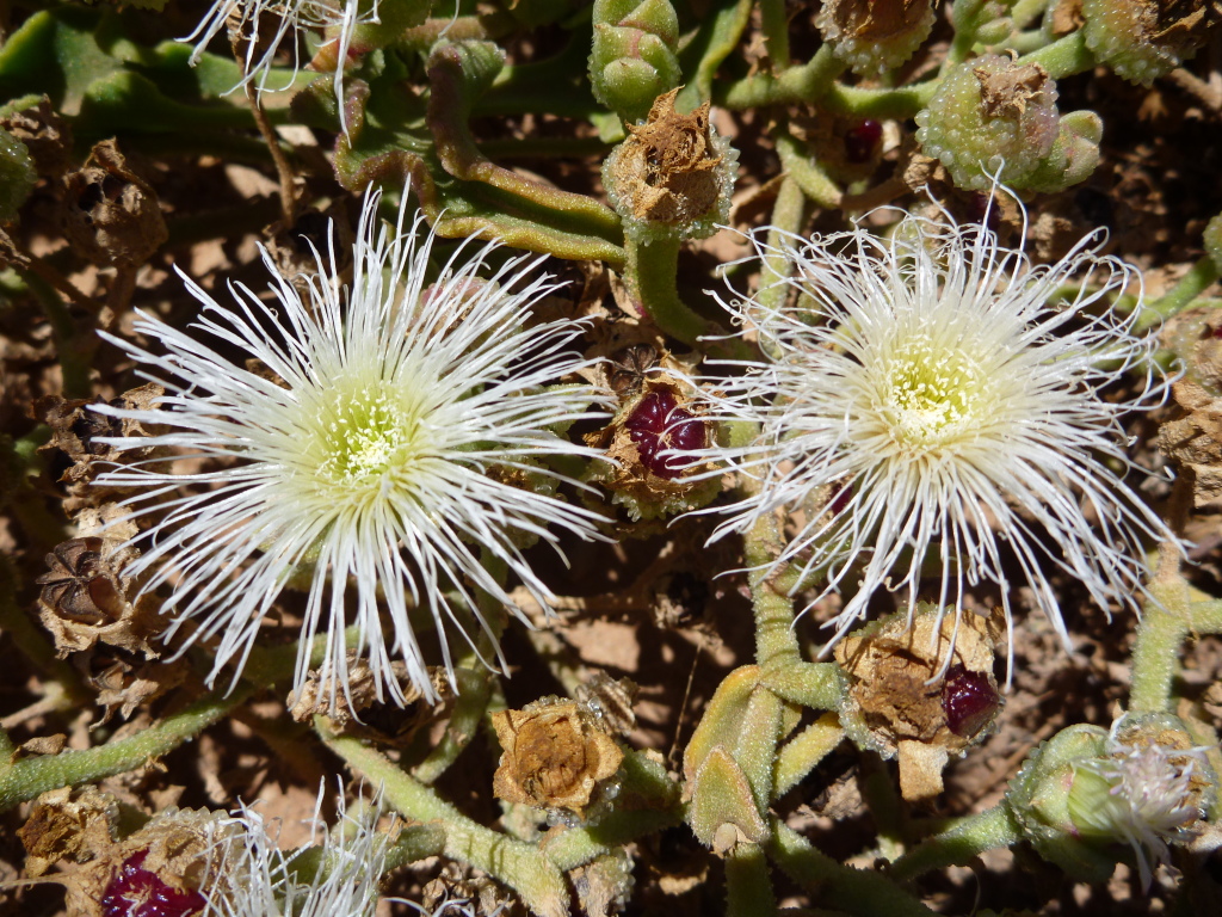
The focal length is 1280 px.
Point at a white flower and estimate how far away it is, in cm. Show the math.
Pixel: (357, 450)
Edge pixels: (134, 574), (576, 321)
Size in the image = sqrt((576 - 134)^2 + (574 - 321)^2) = 509 px
Real size ≈ 3.1 cm
Depth = focal length * real size / size in the image = 1280 * 3.1 / 509 = 7.8 cm
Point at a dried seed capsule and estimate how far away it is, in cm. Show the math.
Pixel: (918, 694)
Edge pixels: (906, 799), (932, 608)
Size in the image = sqrt((932 - 906)^2 + (799 - 608)^2) = 193 px
Real size ≈ 1.1 cm
Depth = focal length * real size / size in the image = 1280 * 1.1 / 193 = 7.3 cm
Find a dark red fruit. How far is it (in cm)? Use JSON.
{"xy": [664, 434], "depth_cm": 7.5}
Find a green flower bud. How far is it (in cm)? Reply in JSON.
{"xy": [1142, 787], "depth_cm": 7.0}
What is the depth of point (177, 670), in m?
0.082
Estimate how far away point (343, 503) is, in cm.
7.7
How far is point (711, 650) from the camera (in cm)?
9.9
